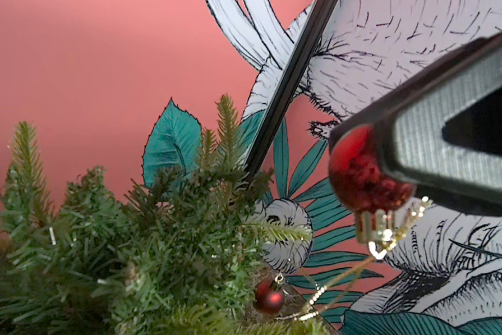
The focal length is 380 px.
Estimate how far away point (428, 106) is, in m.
0.099
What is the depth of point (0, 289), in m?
0.191
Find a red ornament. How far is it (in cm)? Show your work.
Position in the image: (364, 188)
Edges: (339, 140), (389, 210)
Apparent size = sqrt((389 - 339)^2 + (210 - 140)^2) = 86 px
Actual size ≈ 2.5 cm
Depth = focal length * actual size / apparent size = 380 * 2.5 / 86 = 11.0 cm
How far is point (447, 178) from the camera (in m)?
0.100
